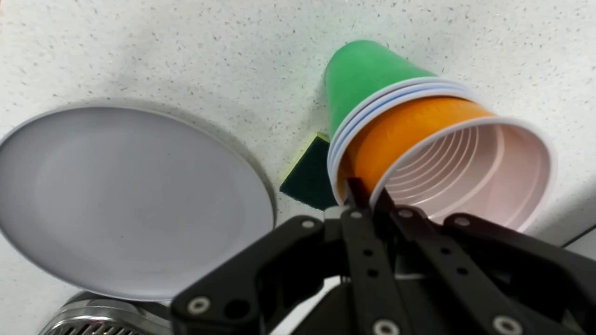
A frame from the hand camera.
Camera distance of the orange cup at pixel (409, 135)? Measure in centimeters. 14.1
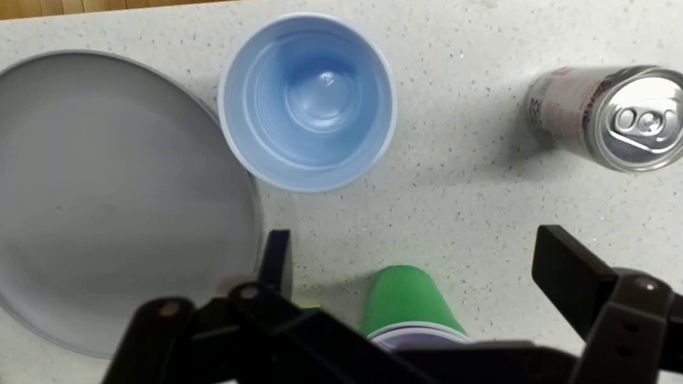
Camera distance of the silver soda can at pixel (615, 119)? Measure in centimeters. 24.4
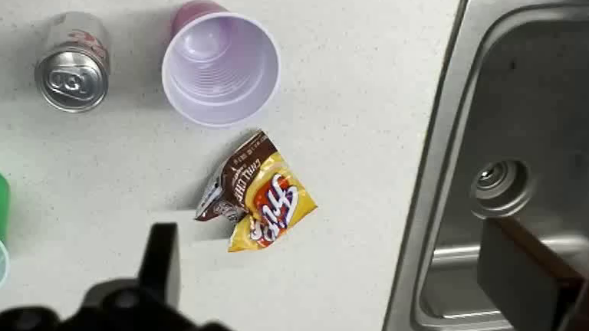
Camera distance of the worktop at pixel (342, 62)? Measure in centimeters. 57.9
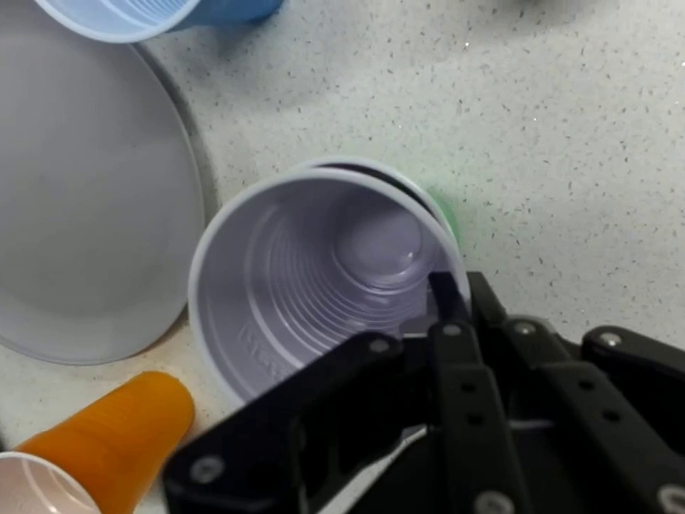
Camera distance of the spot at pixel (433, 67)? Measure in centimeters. 28.9
